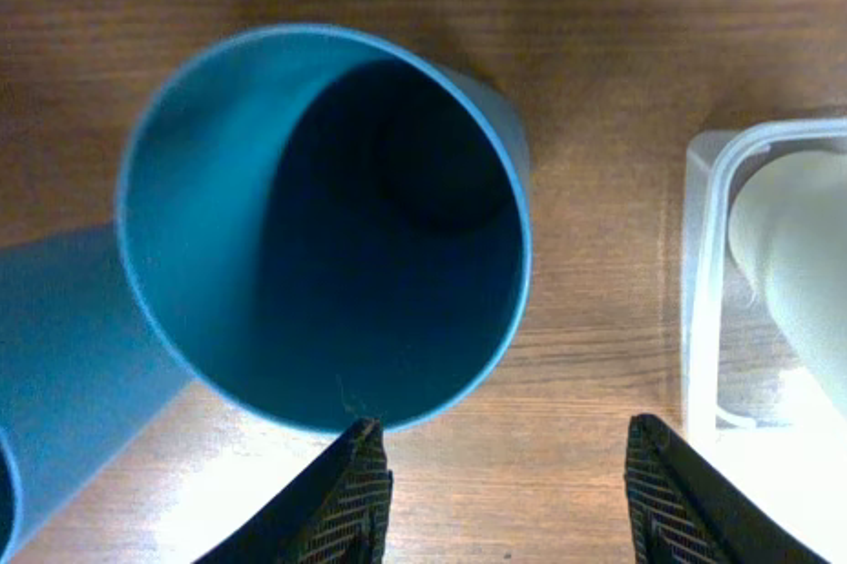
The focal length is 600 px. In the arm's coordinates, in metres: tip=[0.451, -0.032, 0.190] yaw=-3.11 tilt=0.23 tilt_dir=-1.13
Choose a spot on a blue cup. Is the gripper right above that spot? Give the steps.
Blue cup: pixel (325, 229)
Where the gripper would land: (550, 208)
Error right in the picture ~ -0.081 m
Error up in the picture ~ 0.006 m, ignoring height (the point only appears below the landing spot because of the viewpoint)
Picture right, in the arm's axes = (cos(yaw), sin(yaw)) = (cos(-3.11), sin(-3.11)) = (-1.000, -0.032)
Picture up, in the arm's axes = (-sin(yaw), cos(yaw)) = (0.032, -1.000)
Move = error right * picture right + error up * picture up = -0.081 * (-1.000, -0.032) + 0.006 * (0.032, -1.000) = (0.081, -0.003) m
Goal = tip + move = (0.451, -0.032) + (0.081, -0.003) = (0.532, -0.035) m
Distance to move = sqrt(0.081**2 + (-0.003)**2) = 0.081 m
Lined up (within 0.02 m)? 0.081 >= 0.02, so no
